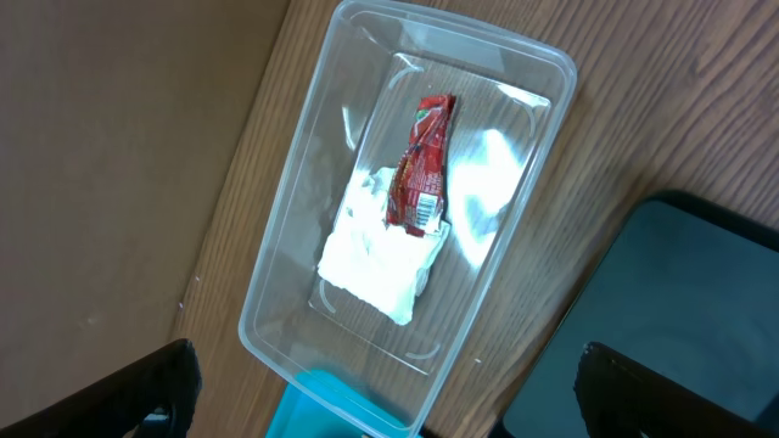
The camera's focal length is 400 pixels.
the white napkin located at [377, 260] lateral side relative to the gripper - left
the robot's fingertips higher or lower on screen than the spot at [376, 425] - higher
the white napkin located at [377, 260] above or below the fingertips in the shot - above
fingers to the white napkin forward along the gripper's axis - 0.276 m
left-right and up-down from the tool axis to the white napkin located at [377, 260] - left 0.010 m, down 0.136 m
